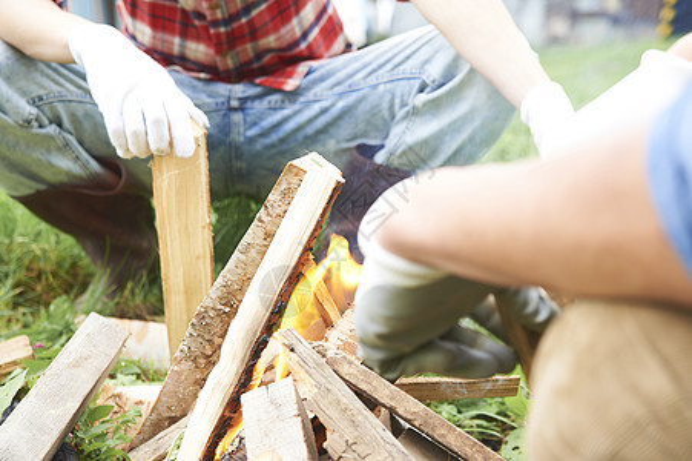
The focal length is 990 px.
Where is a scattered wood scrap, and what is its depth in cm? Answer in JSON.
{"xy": [458, 388], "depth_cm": 116.6}
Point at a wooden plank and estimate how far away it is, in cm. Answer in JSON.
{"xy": [218, 311], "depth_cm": 108.3}
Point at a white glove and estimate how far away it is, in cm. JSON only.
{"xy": [135, 96], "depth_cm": 113.1}
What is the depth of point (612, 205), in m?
0.679
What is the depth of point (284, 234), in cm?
105.5
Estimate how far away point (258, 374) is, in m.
1.069
